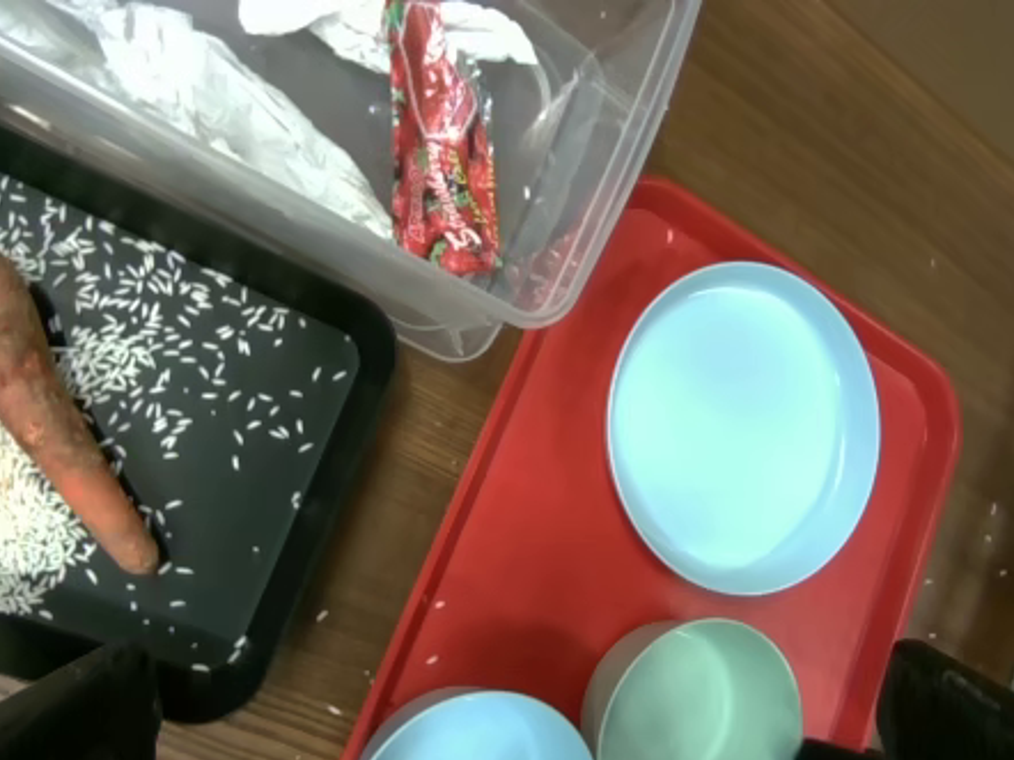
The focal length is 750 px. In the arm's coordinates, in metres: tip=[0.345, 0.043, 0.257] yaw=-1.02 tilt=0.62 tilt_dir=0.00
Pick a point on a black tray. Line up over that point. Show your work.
Black tray: at (260, 547)
Where the gripper would land: (318, 522)
Offset right in the image ≈ -0.023 m
Offset up in the image ≈ -0.011 m
Image right, in the arm's axes = (cos(yaw), sin(yaw)) = (cos(-1.02), sin(-1.02)) = (0.523, -0.852)
Image up, in the arm's axes = (-sin(yaw), cos(yaw)) = (0.852, 0.523)
Move = offset right × image right + offset up × image up = -0.023 × (0.523, -0.852) + (-0.011) × (0.852, 0.523) = (-0.021, 0.014) m
Target = tip + move = (0.345, 0.043) + (-0.021, 0.014) = (0.324, 0.057) m
Length of the move = √((-0.021)² + 0.014²) = 0.025 m
Lined up before the move (within 0.02 m)? 0.025 ≥ 0.02, so no
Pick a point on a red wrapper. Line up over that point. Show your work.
Red wrapper: at (443, 203)
Where the gripper would land: (318, 522)
Offset right in the image ≈ 0.055 m
Offset up in the image ≈ 0.152 m
Image right, in the arm's axes = (cos(yaw), sin(yaw)) = (cos(-1.02), sin(-1.02)) = (0.523, -0.852)
Image up, in the arm's axes = (-sin(yaw), cos(yaw)) = (0.852, 0.523)
Move = offset right × image right + offset up × image up = 0.055 × (0.523, -0.852) + 0.152 × (0.852, 0.523) = (0.158, 0.033) m
Target = tip + move = (0.345, 0.043) + (0.158, 0.033) = (0.503, 0.076) m
Length of the move = √(0.158² + 0.033²) = 0.161 m
Lined up before the move (within 0.02 m)? 0.161 ≥ 0.02, so no
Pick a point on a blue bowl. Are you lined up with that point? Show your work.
Blue bowl: at (473, 758)
Where the gripper would land: (318, 522)
Offset right in the image ≈ 0.079 m
Offset up in the image ≈ -0.118 m
Image right, in the arm's axes = (cos(yaw), sin(yaw)) = (cos(-1.02), sin(-1.02)) = (0.523, -0.852)
Image up, in the arm's axes = (-sin(yaw), cos(yaw)) = (0.852, 0.523)
Move = offset right × image right + offset up × image up = 0.079 × (0.523, -0.852) + (-0.118) × (0.852, 0.523) = (-0.059, -0.129) m
Target = tip + move = (0.345, 0.043) + (-0.059, -0.129) = (0.286, -0.086) m
Length of the move = √((-0.059)² + (-0.129)²) = 0.142 m
Lined up (within 0.02 m)? 0.142 ≥ 0.02, so no
